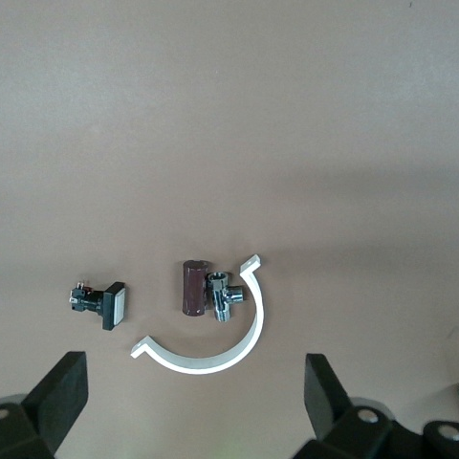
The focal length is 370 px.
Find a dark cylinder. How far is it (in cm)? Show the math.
Position in the image: (195, 268)
Endpoints: (194, 316), (196, 260)
Size in the image = √((196 - 194)² + (316 - 260)²) = 56 px
Physical size ≈ 6.5 cm
Distance = focal length × physical size / size in the image = 370 × 6.5 / 56 = 42.9 cm
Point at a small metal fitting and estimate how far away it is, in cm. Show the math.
Position in the image: (226, 295)
Endpoints: (212, 298), (242, 292)
Size in the image = √((242 - 212)² + (298 - 292)²) = 31 px
Physical size ≈ 3.6 cm
Distance = focal length × physical size / size in the image = 370 × 3.6 / 31 = 43.0 cm
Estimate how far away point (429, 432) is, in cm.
9.7
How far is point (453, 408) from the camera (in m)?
0.496
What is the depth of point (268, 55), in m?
0.387
